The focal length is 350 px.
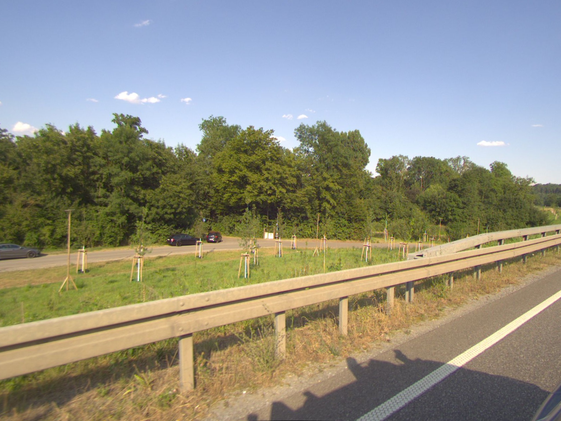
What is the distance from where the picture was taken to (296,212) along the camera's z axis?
5601cm

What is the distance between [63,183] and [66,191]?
2.36 metres

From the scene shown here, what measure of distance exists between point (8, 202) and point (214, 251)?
69.5 ft

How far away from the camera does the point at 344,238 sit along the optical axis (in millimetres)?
58920

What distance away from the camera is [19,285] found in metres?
24.6

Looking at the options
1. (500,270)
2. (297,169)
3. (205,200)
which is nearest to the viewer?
(500,270)

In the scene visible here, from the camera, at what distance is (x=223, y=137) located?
63.7m

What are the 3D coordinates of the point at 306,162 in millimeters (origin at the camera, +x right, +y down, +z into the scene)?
(5195, -9166, 68563)

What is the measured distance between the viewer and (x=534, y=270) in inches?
322

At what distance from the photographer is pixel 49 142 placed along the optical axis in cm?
3786

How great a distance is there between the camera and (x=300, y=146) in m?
63.3

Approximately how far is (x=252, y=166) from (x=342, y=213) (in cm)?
1686

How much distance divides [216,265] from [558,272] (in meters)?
24.7

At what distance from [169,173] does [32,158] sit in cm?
1644

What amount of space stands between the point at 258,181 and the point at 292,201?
601 cm

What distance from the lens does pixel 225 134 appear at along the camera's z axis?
207 feet

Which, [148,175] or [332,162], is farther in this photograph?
[332,162]

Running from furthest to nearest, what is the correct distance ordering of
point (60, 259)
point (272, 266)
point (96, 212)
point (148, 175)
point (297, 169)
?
point (297, 169)
point (148, 175)
point (96, 212)
point (60, 259)
point (272, 266)

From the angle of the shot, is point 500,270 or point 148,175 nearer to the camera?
point 500,270

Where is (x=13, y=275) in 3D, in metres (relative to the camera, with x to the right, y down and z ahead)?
(-19.83, 4.64, 26.80)

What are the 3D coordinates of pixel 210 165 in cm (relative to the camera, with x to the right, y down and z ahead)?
(-1196, -750, 5991)

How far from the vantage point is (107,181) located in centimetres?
4311

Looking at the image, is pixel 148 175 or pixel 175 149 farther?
pixel 175 149
